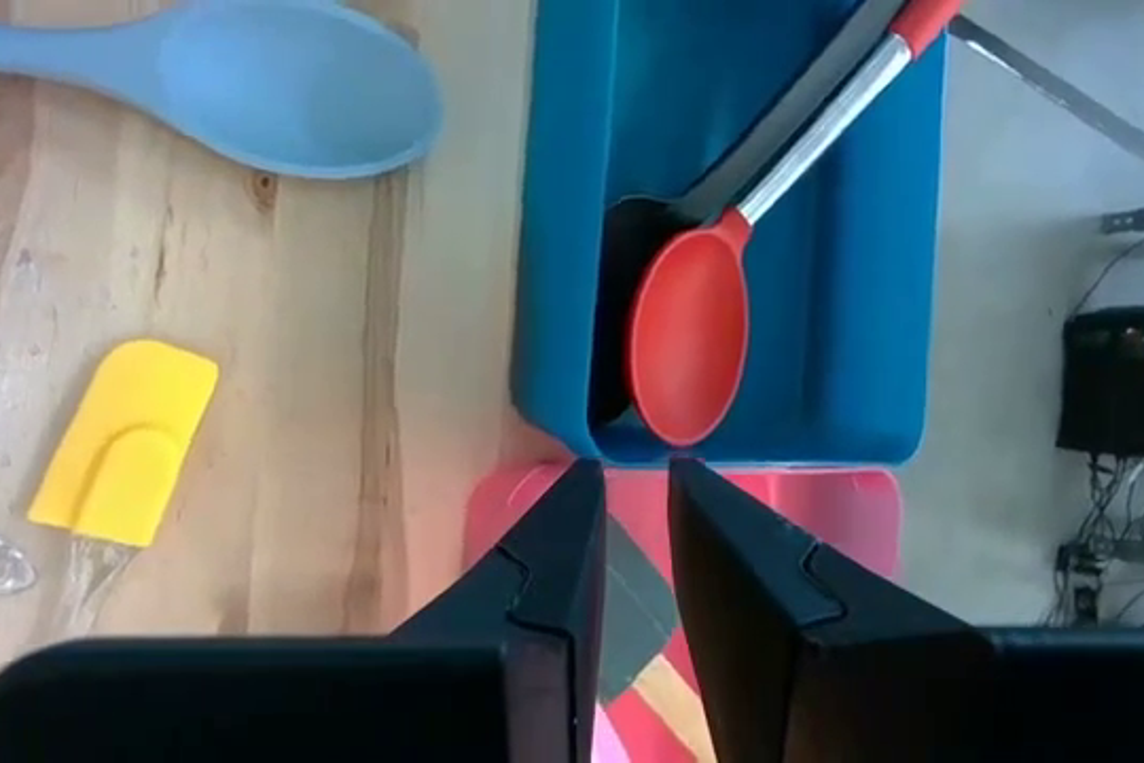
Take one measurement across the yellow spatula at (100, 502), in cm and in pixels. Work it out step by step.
Actual span ≈ 7.7 cm
Endpoints: (61, 591), (170, 347)
Span in the image = sqrt((170 - 61)^2 + (591 - 347)^2) = 267 px
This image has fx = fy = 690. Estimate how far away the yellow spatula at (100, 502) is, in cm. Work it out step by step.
Distance from the camera = focal length * actual span / span in the image = 690 * 7.7 / 267 = 19.9 cm
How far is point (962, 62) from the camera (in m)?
2.01
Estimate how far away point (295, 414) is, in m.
0.23
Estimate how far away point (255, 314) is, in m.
0.23
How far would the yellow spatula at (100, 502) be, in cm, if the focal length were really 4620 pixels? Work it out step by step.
Distance from the camera = focal length * actual span / span in the image = 4620 * 7.7 / 267 = 133.2 cm
